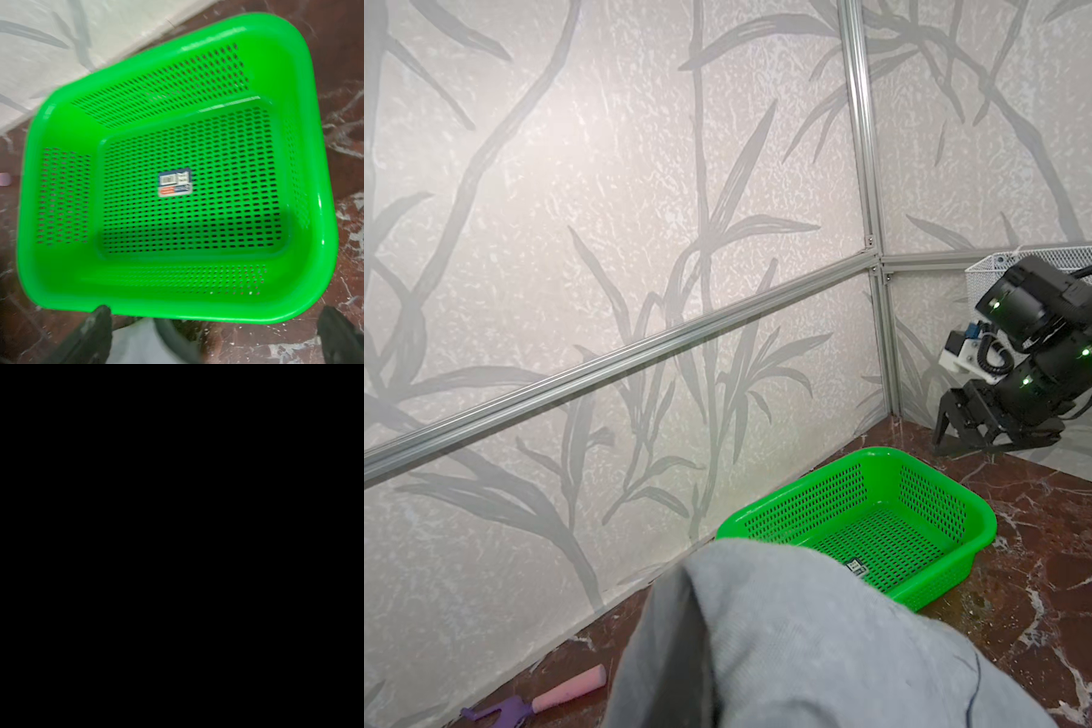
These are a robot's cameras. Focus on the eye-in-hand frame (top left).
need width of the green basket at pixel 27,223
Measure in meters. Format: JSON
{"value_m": 0.270}

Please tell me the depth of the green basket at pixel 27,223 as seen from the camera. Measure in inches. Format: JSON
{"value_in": 12.7}

